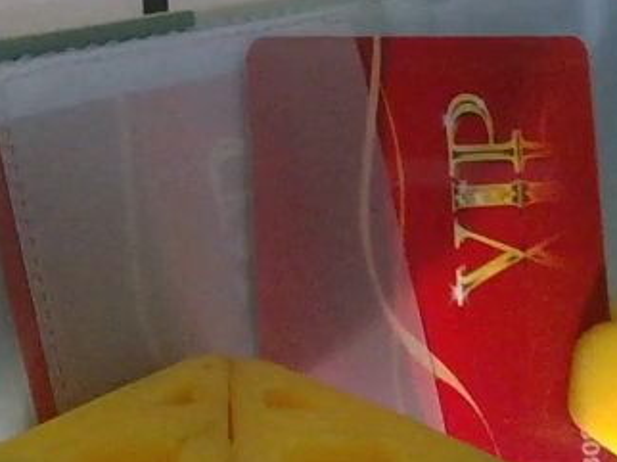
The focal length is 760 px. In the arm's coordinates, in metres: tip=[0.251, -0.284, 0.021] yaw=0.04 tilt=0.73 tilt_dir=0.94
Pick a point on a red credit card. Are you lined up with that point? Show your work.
Red credit card: pixel (483, 117)
Where the gripper would land if lowered vertically: (172, 373)
Gap right in the picture ~ 0.039 m
Gap up in the picture ~ 0.035 m
Picture right, in the arm's axes = (cos(yaw), sin(yaw)) = (cos(0.04), sin(0.04)) = (0.999, 0.040)
Picture up, in the arm's axes = (-sin(yaw), cos(yaw)) = (-0.040, 0.999)
Move = gap right * picture right + gap up * picture up = 0.039 * (0.999, 0.040) + 0.035 * (-0.040, 0.999) = (0.038, 0.037) m
Target = tip + move = (0.251, -0.284) + (0.038, 0.037) = (0.289, -0.247) m
Distance to move = sqrt(0.038**2 + 0.037**2) = 0.053 m
Lined up (within 0.02 m)? 0.053 >= 0.02, so no
